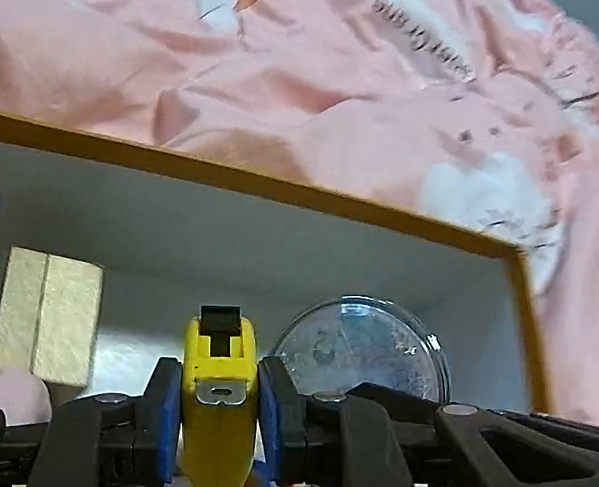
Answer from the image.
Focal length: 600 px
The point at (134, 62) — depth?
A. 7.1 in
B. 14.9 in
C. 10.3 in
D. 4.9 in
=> B.
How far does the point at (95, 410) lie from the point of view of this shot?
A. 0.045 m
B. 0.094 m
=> B.
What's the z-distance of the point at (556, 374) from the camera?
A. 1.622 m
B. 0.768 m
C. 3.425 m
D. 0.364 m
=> D.
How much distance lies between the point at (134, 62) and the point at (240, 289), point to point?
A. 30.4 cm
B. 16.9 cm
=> B.
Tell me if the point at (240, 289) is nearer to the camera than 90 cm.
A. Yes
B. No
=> A.
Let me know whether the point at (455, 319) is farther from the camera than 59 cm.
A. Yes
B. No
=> B.
